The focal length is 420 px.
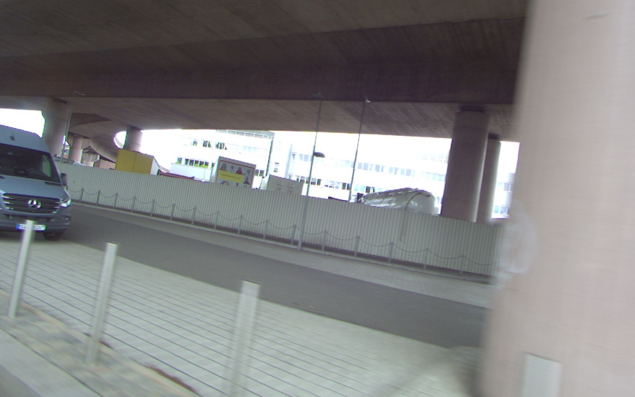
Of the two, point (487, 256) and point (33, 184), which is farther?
point (487, 256)

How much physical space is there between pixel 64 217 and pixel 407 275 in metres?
10.5

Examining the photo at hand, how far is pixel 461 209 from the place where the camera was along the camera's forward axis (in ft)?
73.1

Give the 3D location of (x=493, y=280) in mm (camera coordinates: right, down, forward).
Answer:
(7997, 3572, 18483)

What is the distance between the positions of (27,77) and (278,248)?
48.3 m

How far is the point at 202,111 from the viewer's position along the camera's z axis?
126ft

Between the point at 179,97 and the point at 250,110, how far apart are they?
6.32 metres

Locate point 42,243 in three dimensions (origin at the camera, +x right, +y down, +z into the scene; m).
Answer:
(-6.18, 0.99, 9.85)

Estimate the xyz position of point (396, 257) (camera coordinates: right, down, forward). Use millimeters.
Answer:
(4158, 3014, 21762)

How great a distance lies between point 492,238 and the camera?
21409 mm

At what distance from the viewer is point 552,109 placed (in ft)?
10.7

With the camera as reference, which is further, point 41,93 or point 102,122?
point 102,122

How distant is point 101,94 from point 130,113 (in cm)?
450

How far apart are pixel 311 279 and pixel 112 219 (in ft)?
44.5

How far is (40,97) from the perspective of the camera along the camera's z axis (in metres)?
48.6

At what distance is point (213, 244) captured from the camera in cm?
1525

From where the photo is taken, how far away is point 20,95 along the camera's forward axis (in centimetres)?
5098

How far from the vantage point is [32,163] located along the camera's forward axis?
1148 centimetres

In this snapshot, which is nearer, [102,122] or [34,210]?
[34,210]

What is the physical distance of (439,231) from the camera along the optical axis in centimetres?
2151

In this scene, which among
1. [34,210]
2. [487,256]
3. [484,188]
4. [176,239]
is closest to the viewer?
[34,210]

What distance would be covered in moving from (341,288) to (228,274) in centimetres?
254

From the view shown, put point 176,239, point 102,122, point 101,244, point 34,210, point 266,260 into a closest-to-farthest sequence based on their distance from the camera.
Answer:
point 34,210 < point 101,244 < point 266,260 < point 176,239 < point 102,122
